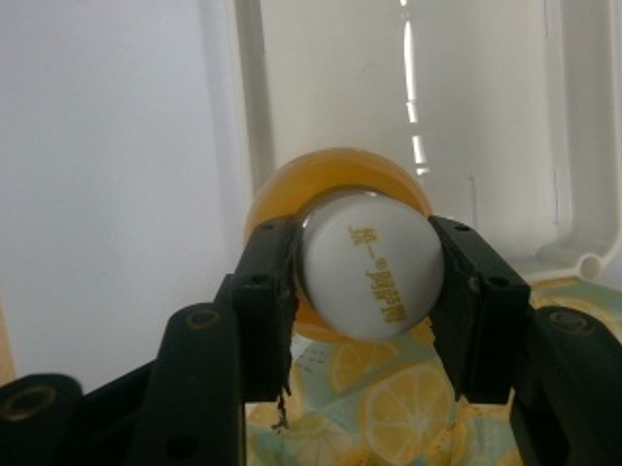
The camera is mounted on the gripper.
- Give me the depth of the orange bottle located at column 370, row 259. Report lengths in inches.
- Around 3.5 inches
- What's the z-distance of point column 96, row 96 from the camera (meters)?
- Around 0.235 meters
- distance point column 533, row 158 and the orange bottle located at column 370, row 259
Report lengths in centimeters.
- Around 21.7 centimeters
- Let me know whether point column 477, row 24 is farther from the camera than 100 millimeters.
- Yes
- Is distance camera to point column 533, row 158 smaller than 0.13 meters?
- No
